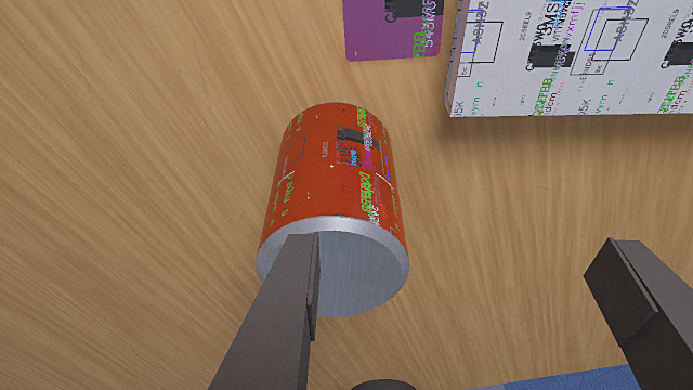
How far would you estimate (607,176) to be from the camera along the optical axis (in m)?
0.292

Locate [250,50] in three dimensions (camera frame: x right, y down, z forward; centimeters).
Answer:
(-5.5, -8.3, 23.1)

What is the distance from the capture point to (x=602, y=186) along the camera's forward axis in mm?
298

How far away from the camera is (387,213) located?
187 mm

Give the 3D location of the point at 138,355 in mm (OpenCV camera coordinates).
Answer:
(-239, 184, 461)

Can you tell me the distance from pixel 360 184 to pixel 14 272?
358mm

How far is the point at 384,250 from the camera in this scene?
0.587 feet

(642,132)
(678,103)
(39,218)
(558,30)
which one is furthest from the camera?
(39,218)

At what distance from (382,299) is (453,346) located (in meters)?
0.290

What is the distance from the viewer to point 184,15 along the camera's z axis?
21.9 centimetres

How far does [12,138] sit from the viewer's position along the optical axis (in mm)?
269

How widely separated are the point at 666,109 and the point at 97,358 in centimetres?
57.6

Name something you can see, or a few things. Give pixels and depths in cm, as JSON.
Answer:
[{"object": "can", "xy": [340, 204], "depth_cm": 17.7}]

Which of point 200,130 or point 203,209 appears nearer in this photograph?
point 200,130

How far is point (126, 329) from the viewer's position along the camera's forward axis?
425 mm

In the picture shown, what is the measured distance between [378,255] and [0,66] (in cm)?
24.7

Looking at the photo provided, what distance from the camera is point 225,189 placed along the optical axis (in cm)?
29.9

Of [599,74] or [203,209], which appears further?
[203,209]
